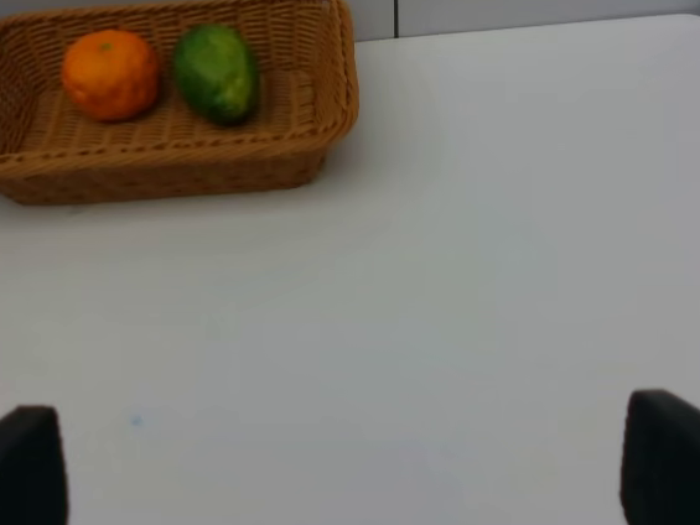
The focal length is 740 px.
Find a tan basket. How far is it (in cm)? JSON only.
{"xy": [10, 133], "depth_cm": 58.7}
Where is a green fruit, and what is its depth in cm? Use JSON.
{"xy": [216, 73], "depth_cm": 55.5}
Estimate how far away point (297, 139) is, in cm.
47.5
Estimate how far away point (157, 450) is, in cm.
40.0
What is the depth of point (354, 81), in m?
0.504
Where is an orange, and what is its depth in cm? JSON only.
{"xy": [112, 67], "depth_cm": 57.0}
